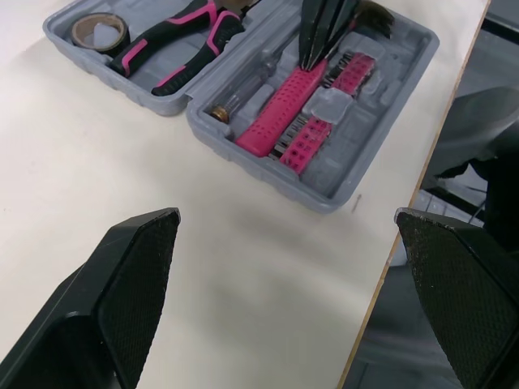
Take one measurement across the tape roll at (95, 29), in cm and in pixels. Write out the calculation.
Physical size ≈ 4.2 cm
Endpoints: (74, 23), (129, 40)
Size in pixels = √((129 - 74)² + (40 - 23)²) = 58 px
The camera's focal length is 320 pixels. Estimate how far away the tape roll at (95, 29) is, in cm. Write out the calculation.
Depth = focal length · physical size / size in pixels = 320 · 4.2 / 58 = 23.2 cm
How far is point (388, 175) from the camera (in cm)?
21.8
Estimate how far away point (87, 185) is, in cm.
18.8
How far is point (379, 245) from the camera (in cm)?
19.5
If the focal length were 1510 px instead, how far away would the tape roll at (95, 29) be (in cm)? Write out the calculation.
Depth = focal length · physical size / size in pixels = 1510 · 4.2 / 58 = 109.3 cm
